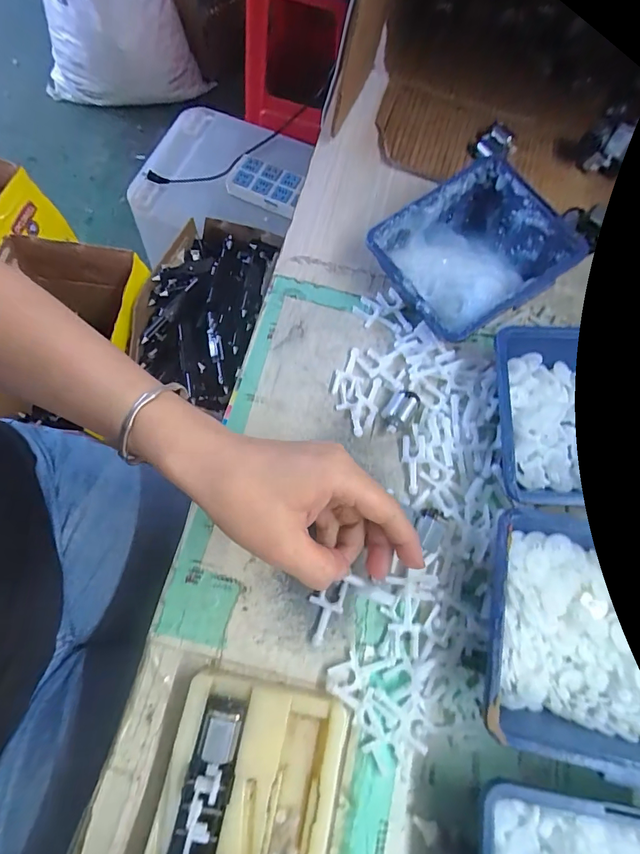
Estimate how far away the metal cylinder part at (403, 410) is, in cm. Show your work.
Edges: (412, 391), (388, 429)
Real span ≈ 3.2 cm
Apparent span = √((412 − 388)² + (429 − 391)²) = 45 px
Focal length ≈ 420 px
Distance = focal length × real span / apparent span = 420 × 3.2 / 45 = 29.9 cm
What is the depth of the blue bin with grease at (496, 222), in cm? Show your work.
Edges: (400, 297), (545, 201)
Real span ≈ 13.5 cm
Apparent span = √((545 − 400)² + (297 − 201)²) = 174 px
Distance = focal length × real span / apparent span = 420 × 13.5 / 174 = 32.6 cm
